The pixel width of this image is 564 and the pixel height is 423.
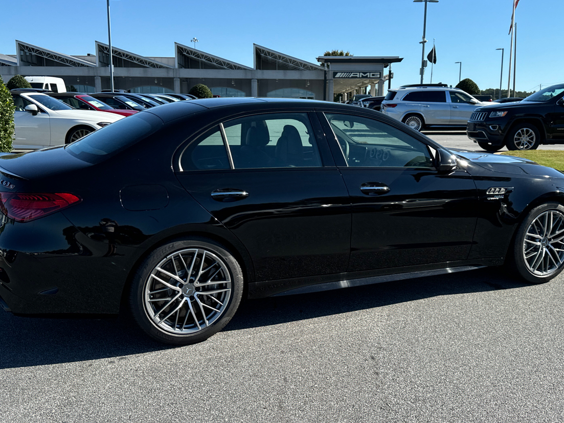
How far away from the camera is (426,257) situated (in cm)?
428

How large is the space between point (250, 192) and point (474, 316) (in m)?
1.89

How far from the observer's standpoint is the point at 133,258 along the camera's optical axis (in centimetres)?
346

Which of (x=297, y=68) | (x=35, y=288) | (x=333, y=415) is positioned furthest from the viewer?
(x=297, y=68)

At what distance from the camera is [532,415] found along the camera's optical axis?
112 inches

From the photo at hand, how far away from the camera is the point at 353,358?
11.4ft

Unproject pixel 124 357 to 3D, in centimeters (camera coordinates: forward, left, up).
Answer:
(352, 97, -90)

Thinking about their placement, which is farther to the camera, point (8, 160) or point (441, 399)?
point (8, 160)

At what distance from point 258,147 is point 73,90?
58.5 meters

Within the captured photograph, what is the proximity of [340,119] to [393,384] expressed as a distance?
6.32ft

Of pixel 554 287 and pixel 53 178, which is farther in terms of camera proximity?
pixel 554 287

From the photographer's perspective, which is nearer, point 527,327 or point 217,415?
point 217,415

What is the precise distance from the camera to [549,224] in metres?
4.73

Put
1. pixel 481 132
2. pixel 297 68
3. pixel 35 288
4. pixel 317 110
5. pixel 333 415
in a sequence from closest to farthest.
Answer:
pixel 333 415 → pixel 35 288 → pixel 317 110 → pixel 481 132 → pixel 297 68

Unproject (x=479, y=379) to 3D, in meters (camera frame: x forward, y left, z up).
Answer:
(3.22, -1.13, -0.96)

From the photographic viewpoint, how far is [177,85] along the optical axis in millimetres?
56578

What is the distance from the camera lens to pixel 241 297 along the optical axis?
3.77m

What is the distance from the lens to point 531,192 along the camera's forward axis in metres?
4.60

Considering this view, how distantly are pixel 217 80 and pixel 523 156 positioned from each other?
1929 inches

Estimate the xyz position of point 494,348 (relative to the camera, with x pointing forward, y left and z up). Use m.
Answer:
(3.61, -1.36, -0.87)

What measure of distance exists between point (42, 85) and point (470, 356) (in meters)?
33.5

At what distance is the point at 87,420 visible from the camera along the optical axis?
2841 mm

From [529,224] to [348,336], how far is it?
1938mm
